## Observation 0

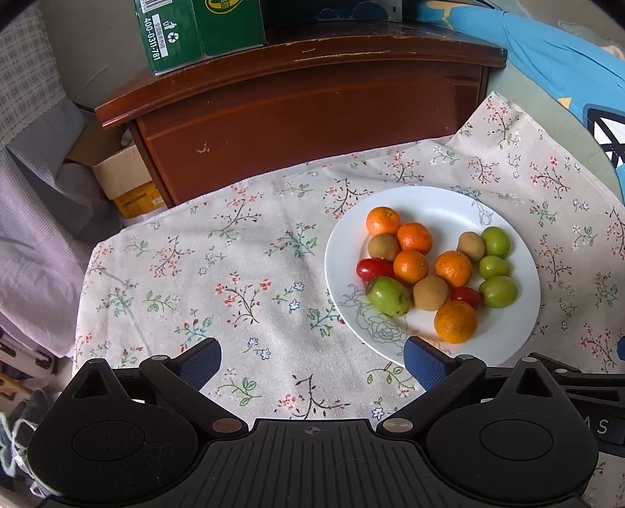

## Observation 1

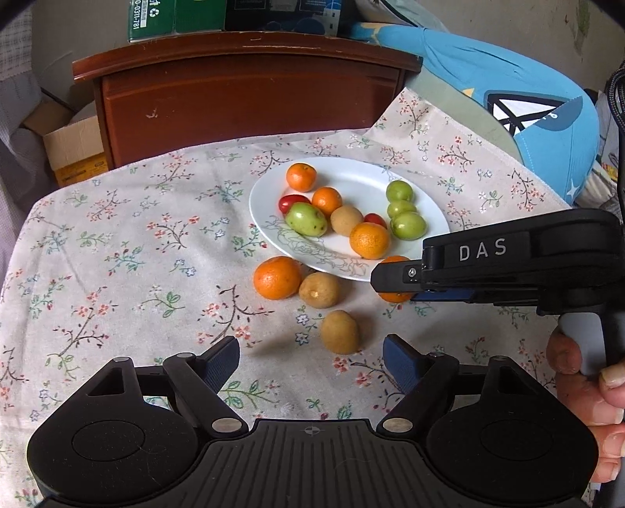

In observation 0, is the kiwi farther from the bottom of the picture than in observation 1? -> yes
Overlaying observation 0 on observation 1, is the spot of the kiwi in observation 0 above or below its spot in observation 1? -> above
